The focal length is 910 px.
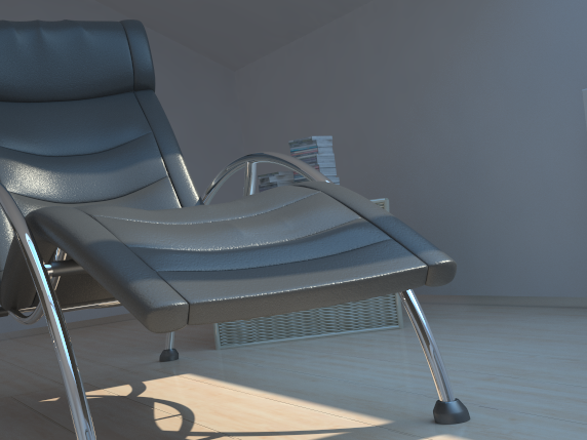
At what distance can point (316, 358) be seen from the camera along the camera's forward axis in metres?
3.02

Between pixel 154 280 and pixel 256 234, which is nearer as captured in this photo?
pixel 154 280

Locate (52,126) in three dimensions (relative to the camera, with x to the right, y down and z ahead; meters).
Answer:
(-0.78, -0.30, 2.93)

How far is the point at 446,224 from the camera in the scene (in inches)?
165

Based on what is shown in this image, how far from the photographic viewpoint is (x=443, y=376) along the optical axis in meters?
1.91

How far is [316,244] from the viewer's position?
177cm

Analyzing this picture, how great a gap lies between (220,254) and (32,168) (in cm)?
128

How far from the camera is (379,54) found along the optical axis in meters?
4.53

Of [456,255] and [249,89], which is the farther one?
[249,89]

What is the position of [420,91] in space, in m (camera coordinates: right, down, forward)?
(0.59, -0.60, 4.27)

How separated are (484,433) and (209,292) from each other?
64 centimetres

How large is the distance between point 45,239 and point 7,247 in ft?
2.37

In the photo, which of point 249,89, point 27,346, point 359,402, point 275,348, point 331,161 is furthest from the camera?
point 249,89

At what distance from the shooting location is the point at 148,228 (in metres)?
1.77

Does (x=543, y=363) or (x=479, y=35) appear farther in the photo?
(x=479, y=35)

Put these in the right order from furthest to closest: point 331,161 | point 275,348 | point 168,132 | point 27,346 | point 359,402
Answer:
point 27,346 → point 331,161 → point 275,348 → point 168,132 → point 359,402

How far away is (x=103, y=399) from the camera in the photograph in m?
2.70

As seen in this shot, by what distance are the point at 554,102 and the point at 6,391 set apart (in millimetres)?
2293

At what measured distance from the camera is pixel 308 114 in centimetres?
521

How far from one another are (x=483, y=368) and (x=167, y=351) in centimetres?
136

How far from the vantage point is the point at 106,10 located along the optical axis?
562 cm

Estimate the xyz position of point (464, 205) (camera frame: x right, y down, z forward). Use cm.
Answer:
(76, -6, 407)

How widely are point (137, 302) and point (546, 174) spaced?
98.4 inches
